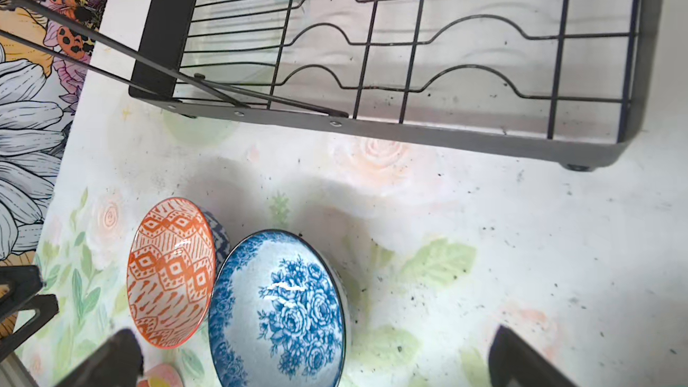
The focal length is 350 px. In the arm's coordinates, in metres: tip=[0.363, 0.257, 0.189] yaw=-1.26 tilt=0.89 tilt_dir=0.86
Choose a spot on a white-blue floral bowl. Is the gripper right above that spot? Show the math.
White-blue floral bowl: at (278, 317)
Spot straight below the gripper: (451, 286)
Gap right in the image: about -0.132 m
Gap up in the image: about -0.026 m
Image right, in the arm's axes = (cos(yaw), sin(yaw)) = (cos(-1.26), sin(-1.26)) = (0.306, -0.952)
Image up, in the arm's axes = (-sin(yaw), cos(yaw)) = (0.952, 0.306)
Move = gap right * image right + gap up * image up = -0.132 * (0.306, -0.952) + (-0.026) * (0.952, 0.306) = (-0.065, 0.118) m
Goal = tip + move = (0.363, 0.257) + (-0.065, 0.118) = (0.298, 0.375) m
Length of the move = sqrt((-0.065)^2 + 0.118^2) = 0.135 m
Lined up (within 0.02 m)? 0.135 >= 0.02, so no
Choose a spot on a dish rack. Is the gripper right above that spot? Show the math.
Dish rack: at (482, 44)
Spot straight below the gripper: (451, 286)
Gap right in the image: about 0.040 m
Gap up in the image: about 0.153 m
Image right, in the arm's axes = (cos(yaw), sin(yaw)) = (cos(-1.26), sin(-1.26)) = (0.306, -0.952)
Image up, in the arm's axes = (-sin(yaw), cos(yaw)) = (0.952, 0.306)
Move = gap right * image right + gap up * image up = 0.040 * (0.306, -0.952) + 0.153 * (0.952, 0.306) = (0.158, 0.009) m
Goal = tip + move = (0.363, 0.257) + (0.158, 0.009) = (0.521, 0.266) m
Length of the move = sqrt(0.158^2 + 0.009^2) = 0.158 m
Lined up (within 0.02 m)? 0.158 >= 0.02, so no
